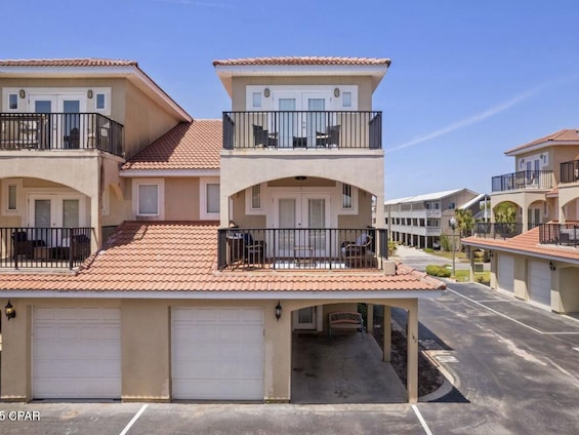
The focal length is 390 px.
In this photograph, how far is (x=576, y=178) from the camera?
23152mm

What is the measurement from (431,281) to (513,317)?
1323 centimetres

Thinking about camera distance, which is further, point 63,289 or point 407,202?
point 407,202

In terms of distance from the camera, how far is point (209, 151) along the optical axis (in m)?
16.3

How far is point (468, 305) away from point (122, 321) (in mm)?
20201

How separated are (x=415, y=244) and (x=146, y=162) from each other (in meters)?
61.7

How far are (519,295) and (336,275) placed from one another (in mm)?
19704

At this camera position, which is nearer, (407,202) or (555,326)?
(555,326)

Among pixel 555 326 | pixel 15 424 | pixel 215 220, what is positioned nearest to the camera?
pixel 15 424

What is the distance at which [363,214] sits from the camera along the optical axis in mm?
14710

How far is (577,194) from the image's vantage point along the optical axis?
21096mm

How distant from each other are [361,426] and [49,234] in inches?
489

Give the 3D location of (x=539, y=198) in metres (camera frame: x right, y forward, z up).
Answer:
(18.31, 27.95, 1.39)

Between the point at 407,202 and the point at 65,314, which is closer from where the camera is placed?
the point at 65,314

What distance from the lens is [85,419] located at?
976cm

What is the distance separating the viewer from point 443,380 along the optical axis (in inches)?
476

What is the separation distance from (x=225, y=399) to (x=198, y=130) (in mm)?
12679

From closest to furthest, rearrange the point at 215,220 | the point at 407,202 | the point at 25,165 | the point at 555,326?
the point at 25,165, the point at 215,220, the point at 555,326, the point at 407,202

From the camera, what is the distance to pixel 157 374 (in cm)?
1064

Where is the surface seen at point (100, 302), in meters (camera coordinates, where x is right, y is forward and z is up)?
(-5.27, 10.84, -2.36)

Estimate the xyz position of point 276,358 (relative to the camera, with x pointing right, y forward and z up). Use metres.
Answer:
(-0.36, 10.55, -3.85)

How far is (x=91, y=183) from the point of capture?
12564 mm

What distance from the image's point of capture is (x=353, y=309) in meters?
16.7
